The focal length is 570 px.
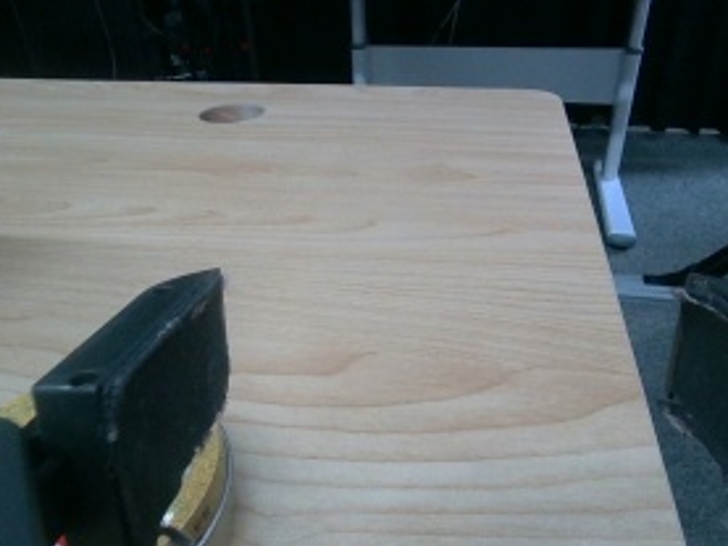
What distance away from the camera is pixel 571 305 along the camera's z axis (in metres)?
0.218

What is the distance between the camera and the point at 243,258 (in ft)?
0.843

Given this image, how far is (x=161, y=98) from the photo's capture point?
18.94 inches

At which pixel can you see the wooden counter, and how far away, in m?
[361,227], 0.278 m

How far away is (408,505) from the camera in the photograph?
5.80 inches

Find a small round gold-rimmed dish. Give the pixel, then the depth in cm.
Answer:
[195, 521], 13.0 cm

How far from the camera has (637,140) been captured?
6.210 ft

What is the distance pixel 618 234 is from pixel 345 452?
129.4 cm

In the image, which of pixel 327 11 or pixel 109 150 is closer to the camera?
pixel 109 150

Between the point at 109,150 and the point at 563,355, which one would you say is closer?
the point at 563,355

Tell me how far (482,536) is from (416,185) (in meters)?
0.212

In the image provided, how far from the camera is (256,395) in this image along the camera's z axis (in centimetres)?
18.5

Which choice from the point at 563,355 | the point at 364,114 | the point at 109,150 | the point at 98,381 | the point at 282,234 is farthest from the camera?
the point at 364,114

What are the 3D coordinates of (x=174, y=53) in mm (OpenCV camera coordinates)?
(-545, -634, 1677)

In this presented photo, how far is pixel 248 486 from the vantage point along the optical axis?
0.155 meters

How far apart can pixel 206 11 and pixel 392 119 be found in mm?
1437

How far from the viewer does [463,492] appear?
0.492 ft

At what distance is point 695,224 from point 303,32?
3.990ft

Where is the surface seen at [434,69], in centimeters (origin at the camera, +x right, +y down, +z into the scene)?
(16.0, -45.7, 127.9)
